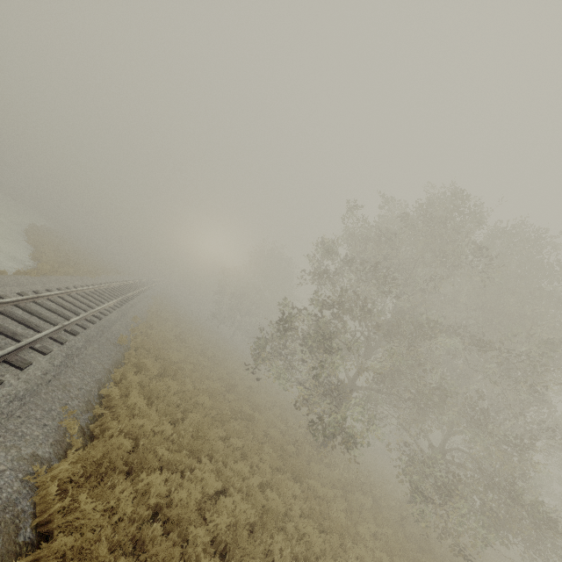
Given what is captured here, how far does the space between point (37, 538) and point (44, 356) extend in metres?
4.59

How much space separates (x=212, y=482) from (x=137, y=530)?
221cm

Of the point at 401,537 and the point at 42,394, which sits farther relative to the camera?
the point at 401,537

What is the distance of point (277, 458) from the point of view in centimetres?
1088

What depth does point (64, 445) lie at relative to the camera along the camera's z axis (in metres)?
5.36

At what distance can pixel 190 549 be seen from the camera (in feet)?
17.0

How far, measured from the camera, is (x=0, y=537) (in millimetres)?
3396

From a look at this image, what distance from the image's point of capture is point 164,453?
23.1 ft

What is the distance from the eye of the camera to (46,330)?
26.6ft

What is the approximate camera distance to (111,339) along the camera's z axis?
11961mm

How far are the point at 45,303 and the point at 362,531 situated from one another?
45.3ft

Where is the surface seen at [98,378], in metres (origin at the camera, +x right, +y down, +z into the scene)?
(-5.37, 2.89, 8.28)

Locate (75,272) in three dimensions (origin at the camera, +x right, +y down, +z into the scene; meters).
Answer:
(-14.92, -0.61, 20.45)

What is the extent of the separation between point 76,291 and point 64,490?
12.6 metres

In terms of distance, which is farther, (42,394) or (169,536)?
(42,394)

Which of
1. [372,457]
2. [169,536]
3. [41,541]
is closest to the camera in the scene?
[41,541]

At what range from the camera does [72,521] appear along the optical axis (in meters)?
4.09

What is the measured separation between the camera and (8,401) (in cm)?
518

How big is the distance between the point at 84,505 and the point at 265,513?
510 cm

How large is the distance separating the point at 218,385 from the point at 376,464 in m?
15.8

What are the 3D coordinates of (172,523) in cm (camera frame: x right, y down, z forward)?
(-221, 496, 574)

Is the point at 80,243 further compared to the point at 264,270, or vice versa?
the point at 80,243

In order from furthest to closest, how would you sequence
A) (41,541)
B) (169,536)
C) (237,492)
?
1. (237,492)
2. (169,536)
3. (41,541)
